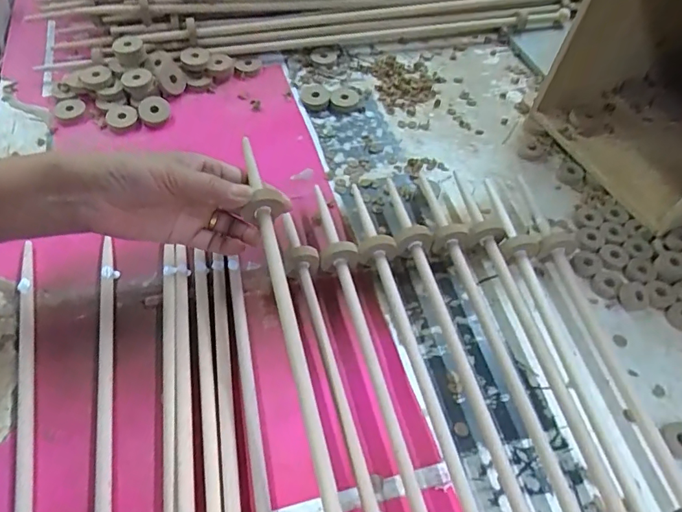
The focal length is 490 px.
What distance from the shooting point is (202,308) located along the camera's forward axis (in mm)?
399

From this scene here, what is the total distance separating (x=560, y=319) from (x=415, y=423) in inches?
6.33

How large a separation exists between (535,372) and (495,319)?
0.169 ft

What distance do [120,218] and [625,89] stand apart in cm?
55.9

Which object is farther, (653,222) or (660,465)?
(653,222)

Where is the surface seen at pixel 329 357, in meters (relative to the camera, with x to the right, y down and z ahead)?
(-0.010, 0.077, 0.368)

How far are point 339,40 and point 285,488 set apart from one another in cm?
51.8

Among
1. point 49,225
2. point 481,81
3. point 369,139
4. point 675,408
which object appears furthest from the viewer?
point 481,81

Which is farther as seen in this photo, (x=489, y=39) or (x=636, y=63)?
(x=489, y=39)

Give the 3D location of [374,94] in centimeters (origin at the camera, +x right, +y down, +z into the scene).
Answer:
(3.9, -19.2, 58.3)

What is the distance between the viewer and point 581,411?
38.0cm

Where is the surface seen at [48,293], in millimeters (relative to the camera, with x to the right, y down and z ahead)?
(-251, 32, 398)

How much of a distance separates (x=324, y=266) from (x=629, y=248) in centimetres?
27.8

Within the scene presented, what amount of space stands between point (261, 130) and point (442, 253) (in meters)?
0.243

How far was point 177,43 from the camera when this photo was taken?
572 mm

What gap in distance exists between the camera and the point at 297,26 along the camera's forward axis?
593 mm

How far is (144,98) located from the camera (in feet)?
1.755

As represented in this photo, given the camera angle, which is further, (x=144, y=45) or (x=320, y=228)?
(x=144, y=45)

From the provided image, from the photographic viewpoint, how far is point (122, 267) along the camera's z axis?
0.420m

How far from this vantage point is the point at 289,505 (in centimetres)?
32.2

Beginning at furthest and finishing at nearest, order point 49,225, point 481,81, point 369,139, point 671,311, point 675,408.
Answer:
point 481,81
point 369,139
point 671,311
point 675,408
point 49,225

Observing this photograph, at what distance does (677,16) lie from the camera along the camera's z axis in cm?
50.7

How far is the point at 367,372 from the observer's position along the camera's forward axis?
379mm
